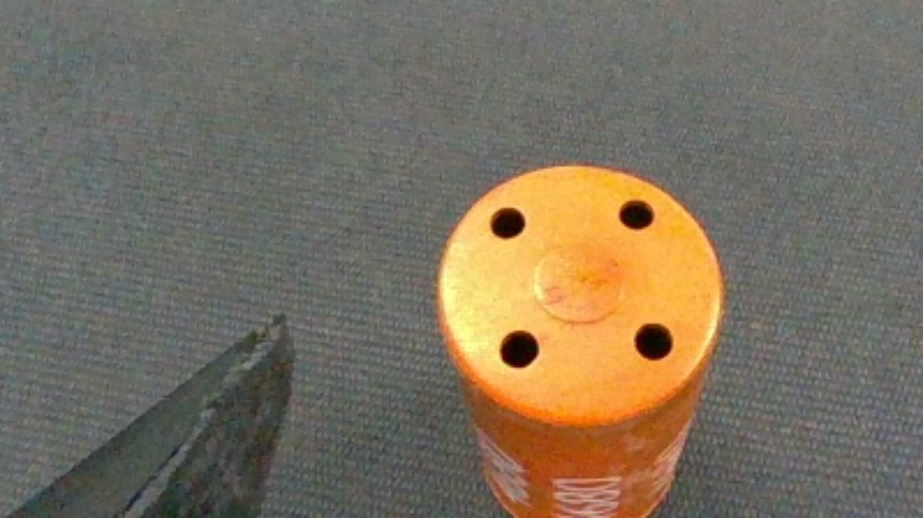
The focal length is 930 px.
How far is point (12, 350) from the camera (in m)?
0.227
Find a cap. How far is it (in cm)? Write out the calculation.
Pixel: (581, 352)
Edge pixels: (461, 386), (721, 311)
Size in pixels = √((721 − 461)² + (386 − 311)²) = 271 px
Real size ≈ 4.2 cm
Distance from the camera = focal length × real size / size in pixels = 930 × 4.2 / 271 = 14.4 cm
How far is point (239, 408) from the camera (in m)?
0.091
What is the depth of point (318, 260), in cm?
24.2
